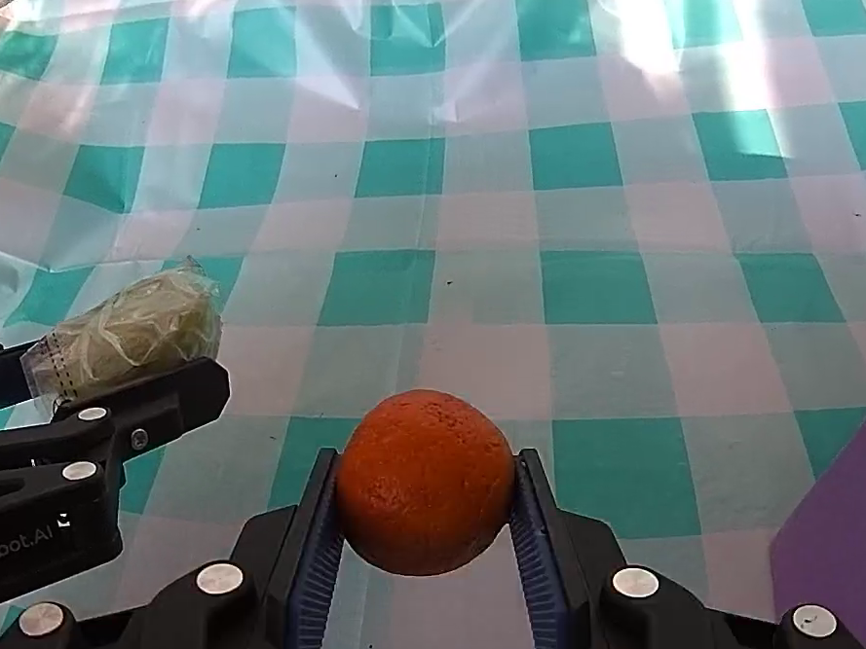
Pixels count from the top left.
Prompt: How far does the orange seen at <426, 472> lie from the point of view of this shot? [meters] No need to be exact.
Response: ~0.10 m

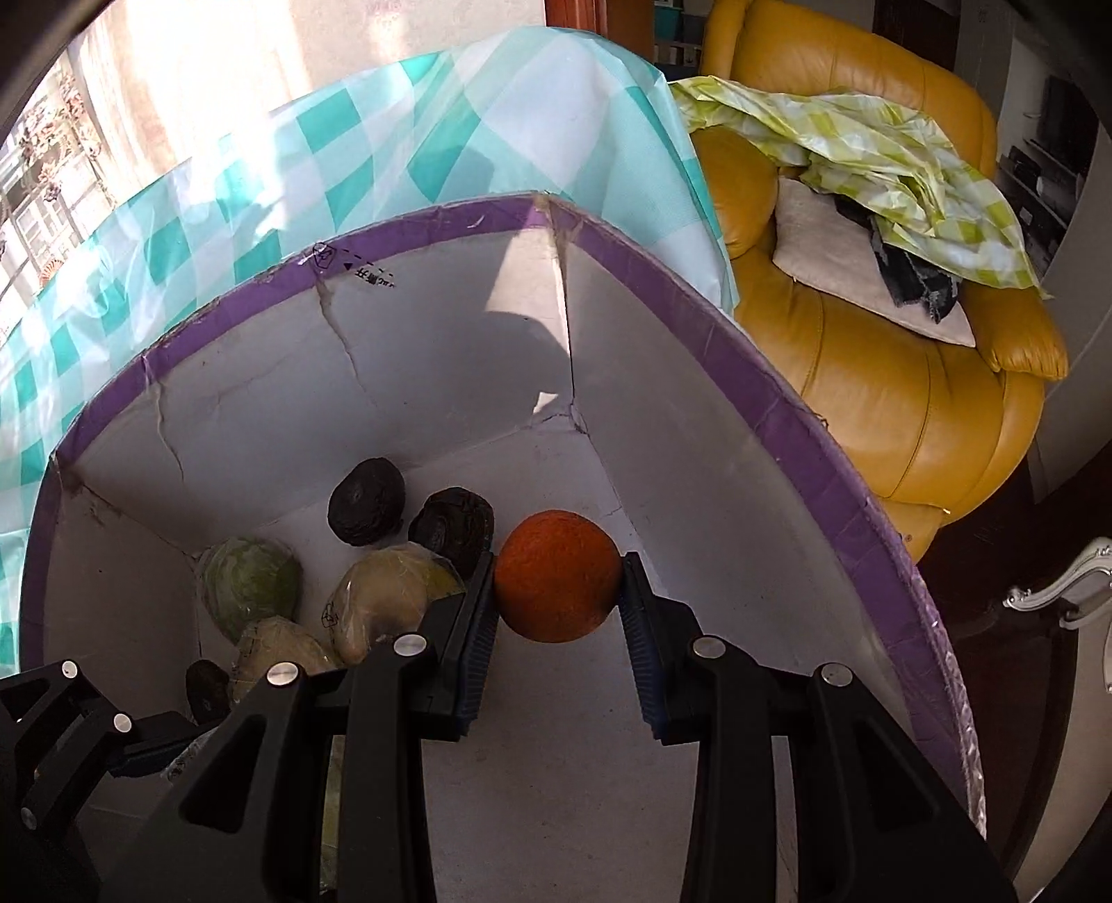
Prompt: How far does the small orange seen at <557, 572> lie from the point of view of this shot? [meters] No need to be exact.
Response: ~0.10 m

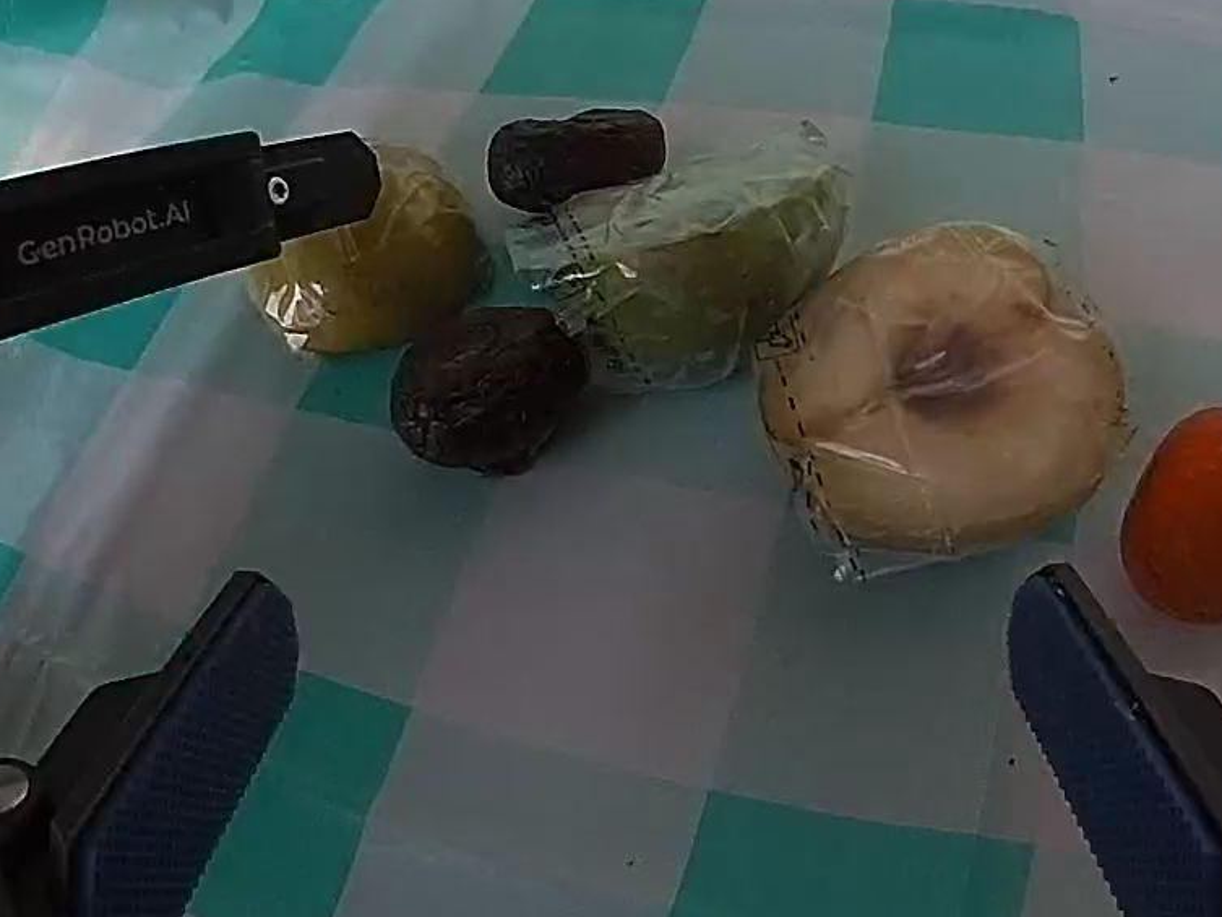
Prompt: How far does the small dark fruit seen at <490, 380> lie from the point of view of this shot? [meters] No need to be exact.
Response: ~0.18 m

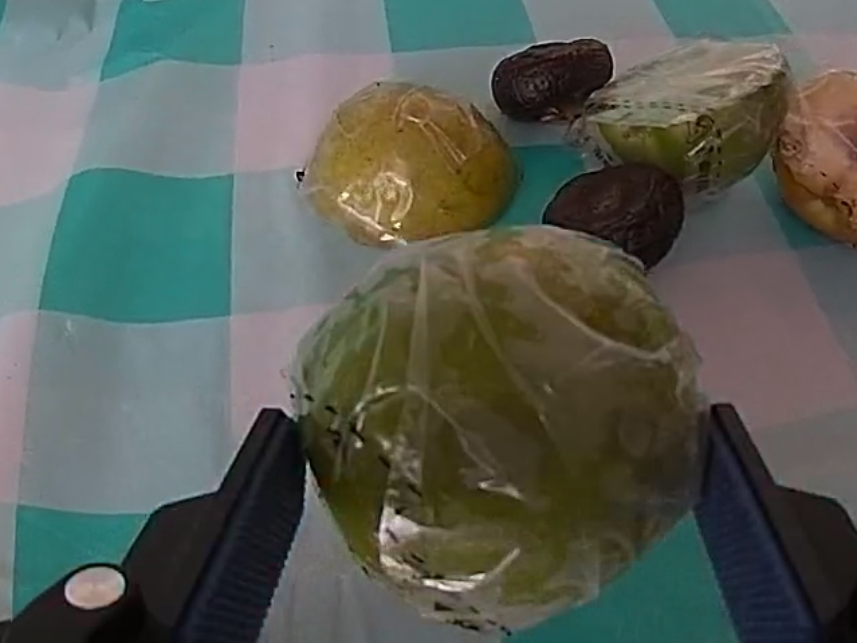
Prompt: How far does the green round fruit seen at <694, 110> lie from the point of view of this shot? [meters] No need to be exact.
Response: ~0.22 m

